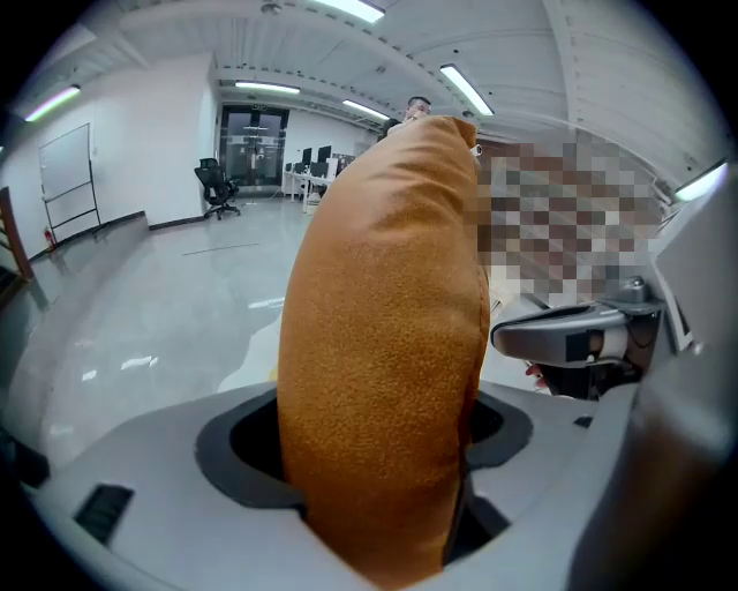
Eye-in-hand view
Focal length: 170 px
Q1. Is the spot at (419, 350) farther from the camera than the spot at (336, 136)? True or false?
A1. False

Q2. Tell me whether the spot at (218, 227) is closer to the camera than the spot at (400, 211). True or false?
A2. False

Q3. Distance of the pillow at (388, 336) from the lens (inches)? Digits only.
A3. 2.8

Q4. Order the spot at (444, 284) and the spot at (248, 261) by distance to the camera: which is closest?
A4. spot at (444, 284)

